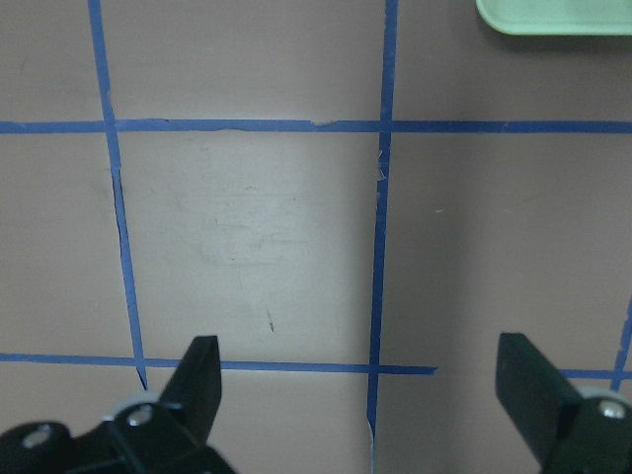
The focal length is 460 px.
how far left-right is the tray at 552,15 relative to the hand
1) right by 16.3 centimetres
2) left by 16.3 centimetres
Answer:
1
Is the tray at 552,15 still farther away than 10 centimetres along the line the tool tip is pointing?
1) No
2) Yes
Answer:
2
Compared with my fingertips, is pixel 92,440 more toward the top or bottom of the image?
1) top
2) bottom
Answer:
2
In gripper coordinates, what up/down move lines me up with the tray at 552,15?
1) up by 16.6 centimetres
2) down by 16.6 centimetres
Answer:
1
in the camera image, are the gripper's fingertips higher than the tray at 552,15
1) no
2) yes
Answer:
1
